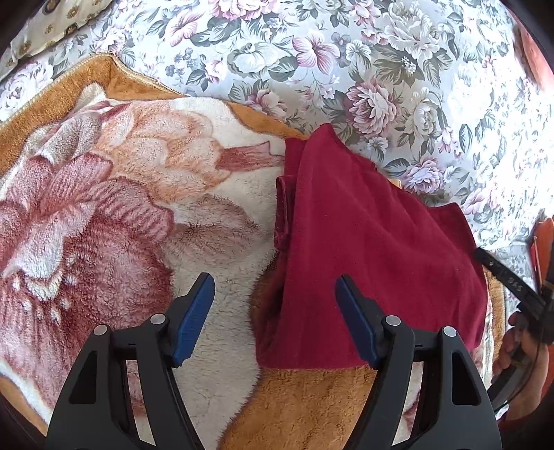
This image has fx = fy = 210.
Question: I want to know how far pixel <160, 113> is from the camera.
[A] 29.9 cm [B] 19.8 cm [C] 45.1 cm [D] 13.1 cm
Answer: B

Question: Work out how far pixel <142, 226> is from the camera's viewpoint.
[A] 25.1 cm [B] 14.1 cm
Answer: B

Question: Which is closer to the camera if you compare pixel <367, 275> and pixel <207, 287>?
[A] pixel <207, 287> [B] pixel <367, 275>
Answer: A

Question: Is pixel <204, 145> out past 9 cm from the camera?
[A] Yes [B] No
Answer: A

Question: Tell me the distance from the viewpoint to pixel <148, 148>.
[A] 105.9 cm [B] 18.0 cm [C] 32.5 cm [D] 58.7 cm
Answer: B

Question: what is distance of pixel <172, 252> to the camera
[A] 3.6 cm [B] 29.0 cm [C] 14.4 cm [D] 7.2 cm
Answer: C

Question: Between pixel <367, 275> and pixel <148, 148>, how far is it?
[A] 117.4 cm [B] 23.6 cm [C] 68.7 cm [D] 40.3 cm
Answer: B

